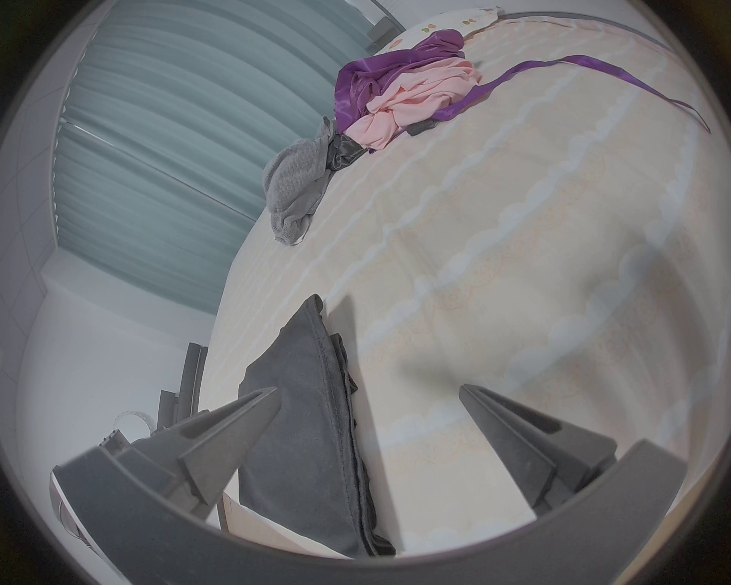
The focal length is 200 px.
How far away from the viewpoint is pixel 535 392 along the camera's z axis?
0.072m

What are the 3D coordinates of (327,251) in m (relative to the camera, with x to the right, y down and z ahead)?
(-0.052, -0.057, 0.267)

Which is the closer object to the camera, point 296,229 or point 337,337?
point 337,337

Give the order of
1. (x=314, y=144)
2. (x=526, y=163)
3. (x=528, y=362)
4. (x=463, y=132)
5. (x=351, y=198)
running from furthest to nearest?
(x=314, y=144) → (x=351, y=198) → (x=463, y=132) → (x=526, y=163) → (x=528, y=362)

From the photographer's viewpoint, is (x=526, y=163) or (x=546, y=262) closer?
(x=546, y=262)

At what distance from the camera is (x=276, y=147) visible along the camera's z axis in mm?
1140

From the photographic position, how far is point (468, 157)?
150mm

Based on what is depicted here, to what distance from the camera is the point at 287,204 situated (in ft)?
1.137

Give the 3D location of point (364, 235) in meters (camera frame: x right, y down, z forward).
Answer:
(-0.001, -0.065, 0.219)

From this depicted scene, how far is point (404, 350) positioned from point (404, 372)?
0.015 meters

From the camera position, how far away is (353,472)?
0.366ft

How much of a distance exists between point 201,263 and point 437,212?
2304 mm

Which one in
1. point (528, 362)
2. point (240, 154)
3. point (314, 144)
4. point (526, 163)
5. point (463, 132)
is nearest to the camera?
point (528, 362)

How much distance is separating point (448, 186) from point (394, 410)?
0.618ft

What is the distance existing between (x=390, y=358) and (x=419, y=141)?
0.262 metres

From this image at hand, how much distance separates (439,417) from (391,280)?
109mm

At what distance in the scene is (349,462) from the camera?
11.7cm

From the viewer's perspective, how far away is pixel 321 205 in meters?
0.362

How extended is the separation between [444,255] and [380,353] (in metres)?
0.088

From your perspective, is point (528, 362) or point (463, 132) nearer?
point (528, 362)

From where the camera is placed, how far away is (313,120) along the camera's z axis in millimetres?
1062

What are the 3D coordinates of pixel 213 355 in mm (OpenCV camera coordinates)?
(-677, 279, 725)

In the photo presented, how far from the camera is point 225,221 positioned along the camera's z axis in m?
1.438
